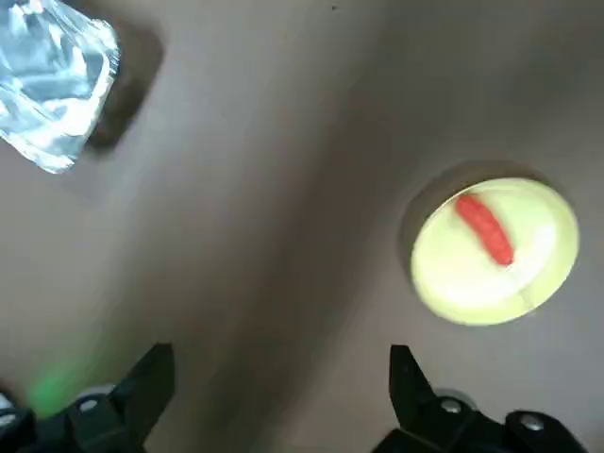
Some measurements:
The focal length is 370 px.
The red-orange sausage at (478, 217) — how much sideways and how much up or down to line up? Roughly is fine. Right by 19 centimeters, then up by 4 centimeters.
Left/right offset of the yellow plate at (464, 287) with respect to the end effector? Roughly is fine. Right by 20 centimeters.
Determine if the end effector, advanced 58 centimeters along its pointing direction, would still be short of the red-orange sausage at (478, 217). Return a boolean. False
